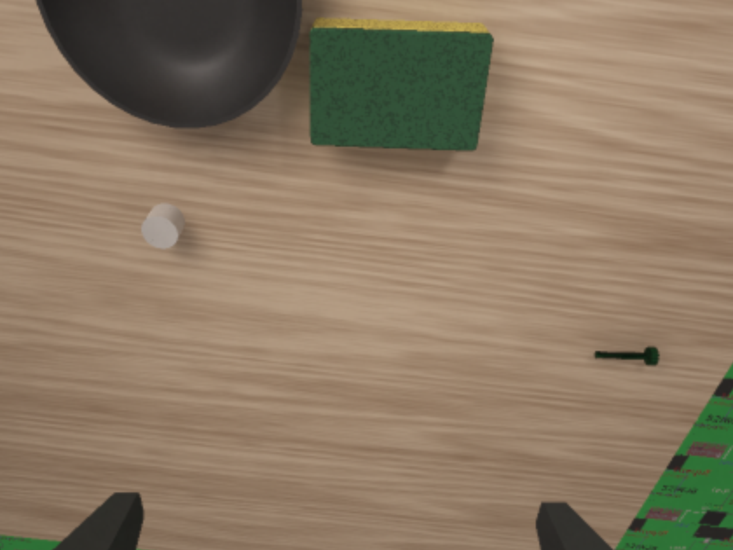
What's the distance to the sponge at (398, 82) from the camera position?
13.5 inches.
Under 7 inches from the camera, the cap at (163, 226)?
No.
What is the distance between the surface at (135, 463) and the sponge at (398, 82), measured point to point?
16.4 inches.
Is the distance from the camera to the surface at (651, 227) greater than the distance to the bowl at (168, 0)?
Yes.
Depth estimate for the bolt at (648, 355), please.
18.5 inches.
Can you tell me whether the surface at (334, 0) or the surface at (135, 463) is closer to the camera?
The surface at (334, 0).
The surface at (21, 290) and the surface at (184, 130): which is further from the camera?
The surface at (21, 290).
